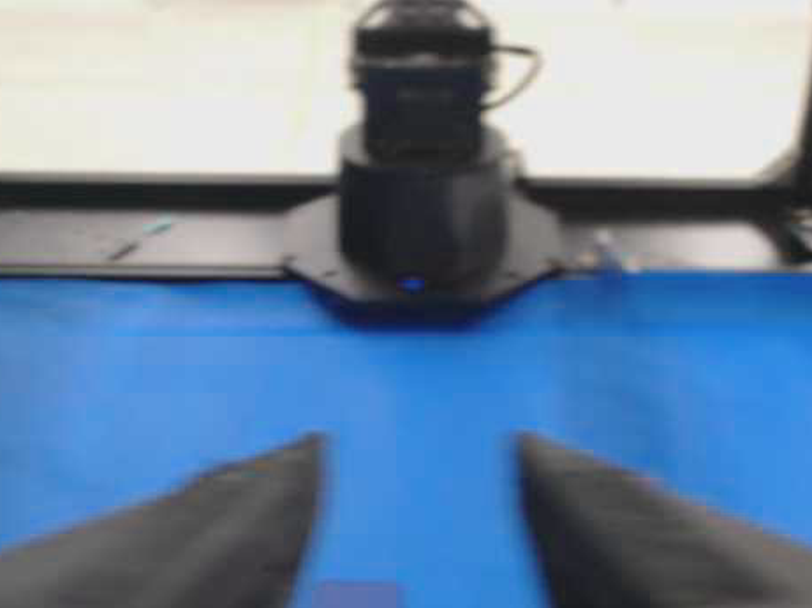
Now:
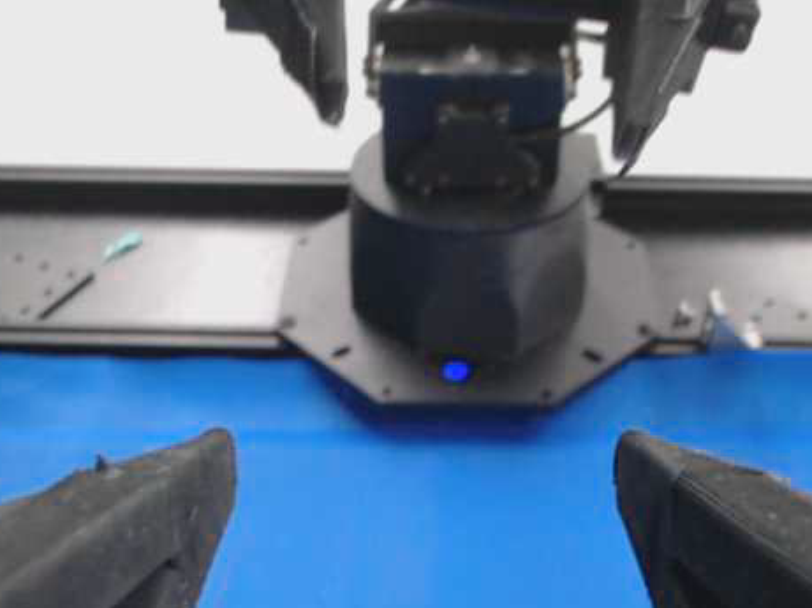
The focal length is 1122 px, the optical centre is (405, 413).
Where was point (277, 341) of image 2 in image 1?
[281, 271]
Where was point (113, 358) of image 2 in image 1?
[159, 285]
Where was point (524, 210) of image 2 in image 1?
[461, 162]
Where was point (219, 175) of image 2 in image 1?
[233, 177]
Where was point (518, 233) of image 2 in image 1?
[458, 176]
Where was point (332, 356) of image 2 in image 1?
[323, 276]
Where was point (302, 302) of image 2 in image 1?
[299, 246]
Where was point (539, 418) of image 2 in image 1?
[476, 317]
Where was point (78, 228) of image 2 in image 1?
[124, 214]
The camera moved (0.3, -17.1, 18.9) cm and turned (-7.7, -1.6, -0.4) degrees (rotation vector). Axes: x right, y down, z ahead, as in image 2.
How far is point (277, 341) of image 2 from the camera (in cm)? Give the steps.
In image 1: (281, 271)
Lens distortion: small
Without the rotation = (281, 271) rotated by (7.7, 1.6, 0.4) degrees = (311, 114)
Shift in y = 114 - 341 = -227 px
Pixels from centre = 114 - 413 = -299 px
Depth = (focal length * move down - pixels from centre * move ahead) / shift = (1122 * (-17.1) - (-299) * 18.9) / (-227) = (-19186.2 - (-5651.1)) / (-227) = -13535.1 / (-227) = 59.6 cm
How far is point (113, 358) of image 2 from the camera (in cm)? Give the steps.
In image 1: (159, 285)
Lens distortion: small
Without the rotation = (159, 285) rotated by (7.7, 1.6, 0.4) degrees = (187, 128)
Shift in y = 128 - 358 = -230 px
Pixels from centre = 128 - 413 = -285 px
Depth = (focal length * move down - pixels from centre * move ahead) / shift = (1122 * (-17.1) - (-285) * 18.9) / (-230) = (-19186.2 - (-5386.5)) / (-230) = -13799.7 / (-230) = 60.0 cm
